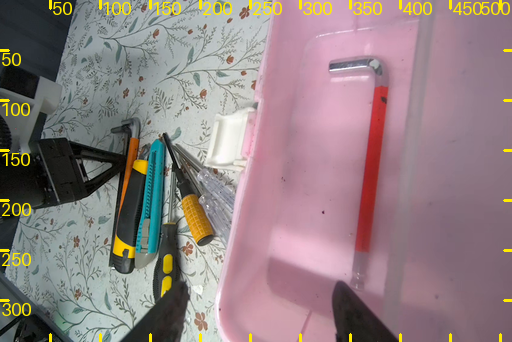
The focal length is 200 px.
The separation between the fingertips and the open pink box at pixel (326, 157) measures 13 cm.
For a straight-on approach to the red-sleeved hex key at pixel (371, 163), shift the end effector 9 cm to the right and 2 cm up.
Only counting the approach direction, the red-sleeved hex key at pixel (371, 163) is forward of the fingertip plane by 9 cm.
